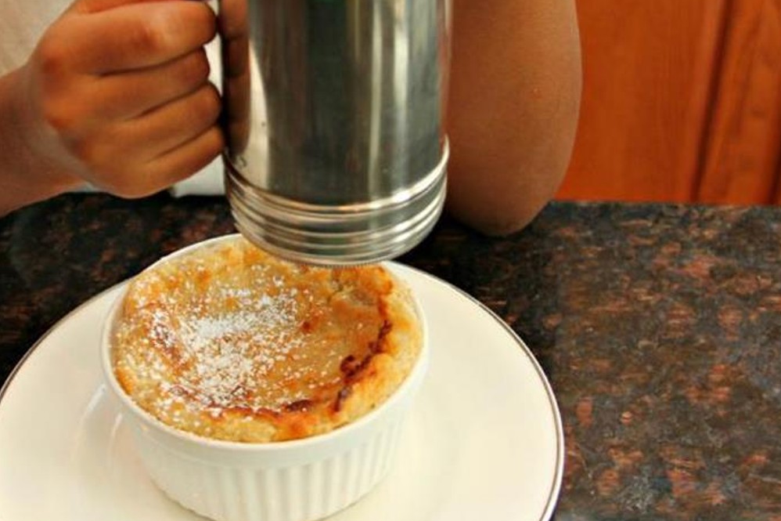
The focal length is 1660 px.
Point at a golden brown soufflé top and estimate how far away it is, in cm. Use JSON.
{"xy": [263, 343], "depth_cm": 55.7}
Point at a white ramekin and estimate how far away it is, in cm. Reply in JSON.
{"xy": [268, 464], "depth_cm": 51.2}
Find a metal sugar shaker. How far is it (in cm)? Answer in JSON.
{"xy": [333, 94], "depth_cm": 43.7}
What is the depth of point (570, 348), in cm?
59.9
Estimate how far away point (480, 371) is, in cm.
58.5
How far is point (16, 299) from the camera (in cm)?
63.8
